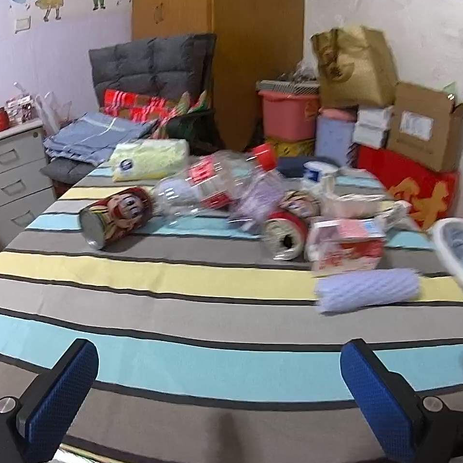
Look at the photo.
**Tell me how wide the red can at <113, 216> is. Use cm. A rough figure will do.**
5cm.

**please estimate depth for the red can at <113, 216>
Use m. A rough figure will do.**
0.31m.

